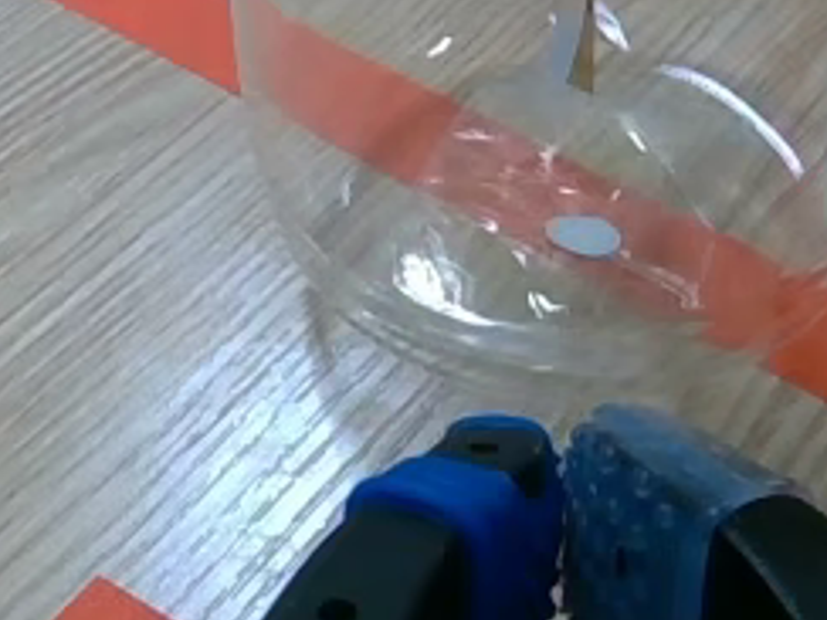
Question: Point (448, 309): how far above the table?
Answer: 0.000 m.

